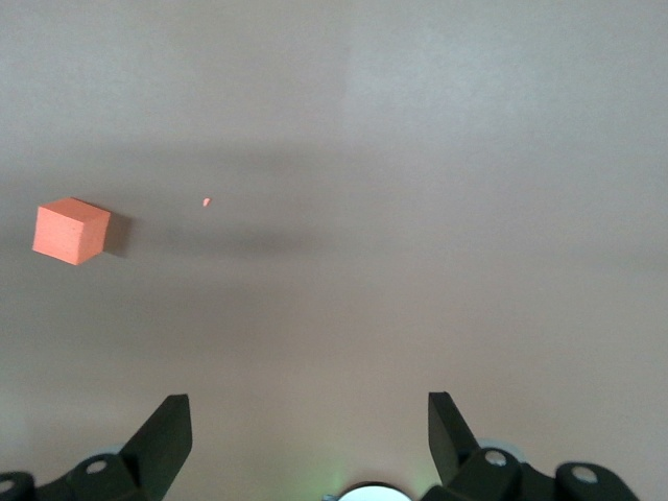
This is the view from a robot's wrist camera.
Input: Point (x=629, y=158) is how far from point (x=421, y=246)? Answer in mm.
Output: 274 mm
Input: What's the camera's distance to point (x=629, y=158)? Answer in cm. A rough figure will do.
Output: 49 cm
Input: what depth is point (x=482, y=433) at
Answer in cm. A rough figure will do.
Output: 64 cm
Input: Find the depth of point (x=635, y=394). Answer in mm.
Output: 596 mm
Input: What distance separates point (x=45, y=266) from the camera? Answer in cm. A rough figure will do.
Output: 59 cm
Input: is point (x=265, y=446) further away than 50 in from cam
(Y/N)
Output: N
